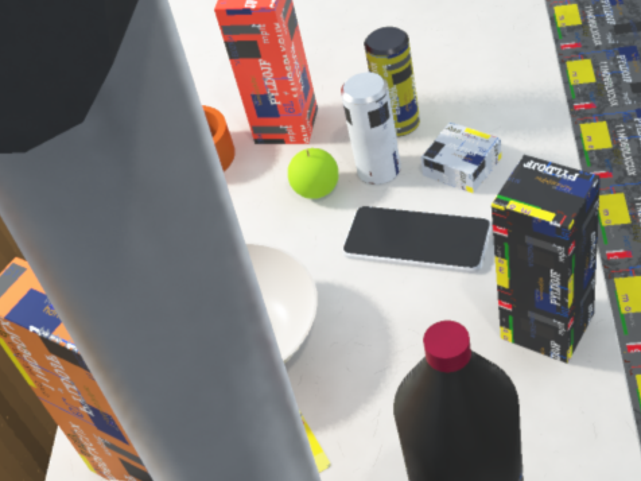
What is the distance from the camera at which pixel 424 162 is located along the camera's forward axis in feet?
3.792

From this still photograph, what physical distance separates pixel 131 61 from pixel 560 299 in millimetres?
673

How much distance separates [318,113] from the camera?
128.5 cm

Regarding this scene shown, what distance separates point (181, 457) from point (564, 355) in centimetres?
60.1

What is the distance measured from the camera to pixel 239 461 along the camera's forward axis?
0.448 meters

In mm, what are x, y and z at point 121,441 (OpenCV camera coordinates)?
(-169, 170, 845)

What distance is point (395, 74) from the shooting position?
1.153 m

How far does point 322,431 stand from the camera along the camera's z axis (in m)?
0.968

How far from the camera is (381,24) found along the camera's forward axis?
54.67 inches

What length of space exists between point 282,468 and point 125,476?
19.28 inches

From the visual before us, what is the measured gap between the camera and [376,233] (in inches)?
43.98

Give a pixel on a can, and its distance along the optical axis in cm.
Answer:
(370, 127), 110.7 cm

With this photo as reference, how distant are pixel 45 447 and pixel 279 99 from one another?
2.083 ft

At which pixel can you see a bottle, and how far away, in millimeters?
(462, 450), 660 millimeters

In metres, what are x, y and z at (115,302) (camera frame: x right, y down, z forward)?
(-0.073, 0.022, 0.355)

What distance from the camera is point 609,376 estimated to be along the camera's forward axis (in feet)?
3.122

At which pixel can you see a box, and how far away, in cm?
[461,156], 114.0 cm
